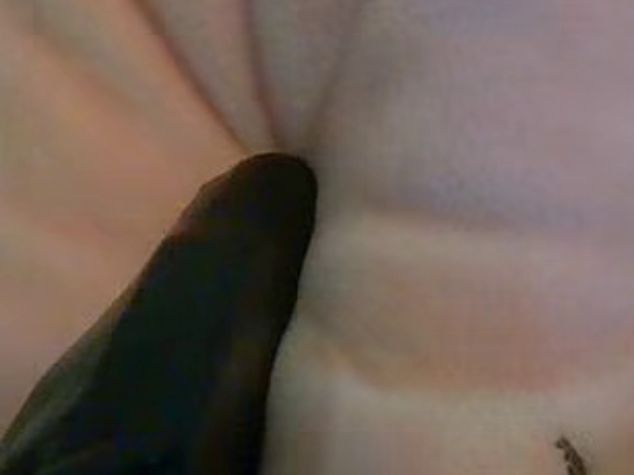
ok so point 98,141 and point 304,275, which one is further away from the camera in this shot
Point 98,141
Guess how far point 50,310 is from the lens.
106 mm
Less than 60 mm from the camera: is that where point 240,11 is? True or false?
False
Based on this photo, what's the distance between point 304,275 and point 65,296?
35 mm
So how far away from us is point 319,230 in this picture?
86 mm
